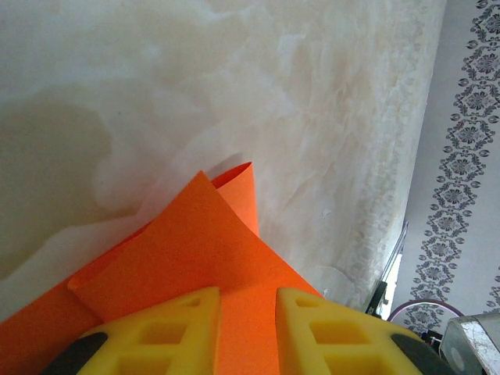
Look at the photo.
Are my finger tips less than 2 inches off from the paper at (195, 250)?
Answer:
yes
